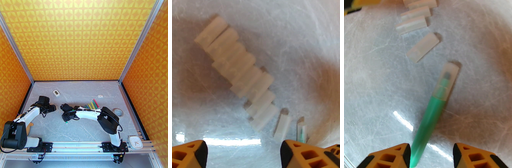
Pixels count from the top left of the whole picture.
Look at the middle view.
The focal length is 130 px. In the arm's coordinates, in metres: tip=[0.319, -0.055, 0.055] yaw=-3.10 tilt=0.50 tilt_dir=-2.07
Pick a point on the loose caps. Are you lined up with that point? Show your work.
Loose caps: at (234, 63)
Where the gripper would land: (222, 120)
Error right in the image ≈ 0.013 m
Error up in the image ≈ 0.062 m
Image right, in the arm's axes = (cos(yaw), sin(yaw)) = (cos(-3.10), sin(-3.10)) = (-0.999, -0.042)
Image up, in the arm's axes = (-sin(yaw), cos(yaw)) = (0.042, -0.999)
Move = error right × image right + error up × image up = 0.013 × (-0.999, -0.042) + 0.062 × (0.042, -0.999) = (-0.010, -0.062) m
Target = tip + move = (0.319, -0.055) + (-0.010, -0.062) = (0.309, -0.117) m
Length of the move = √((-0.010)² + (-0.062)²) = 0.063 m
Lined up (within 0.02 m)? 0.063 ≥ 0.02, so no
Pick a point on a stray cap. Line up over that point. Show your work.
Stray cap: at (283, 124)
Where the gripper would land: (222, 120)
Error right in the image ≈ 0.079 m
Error up in the image ≈ -0.015 m
Image right, in the arm's axes = (cos(yaw), sin(yaw)) = (cos(-3.10), sin(-3.10)) = (-0.999, -0.042)
Image up, in the arm's axes = (-sin(yaw), cos(yaw)) = (0.042, -0.999)
Move = error right × image right + error up × image up = 0.079 × (-0.999, -0.042) + (-0.015) × (0.042, -0.999) = (-0.080, 0.012) m
Target = tip + move = (0.319, -0.055) + (-0.080, 0.012) = (0.239, -0.043) m
Length of the move = √((-0.080)² + 0.012²) = 0.081 m
Lined up already (within 0.02 m)? 0.081 ≥ 0.02, so no
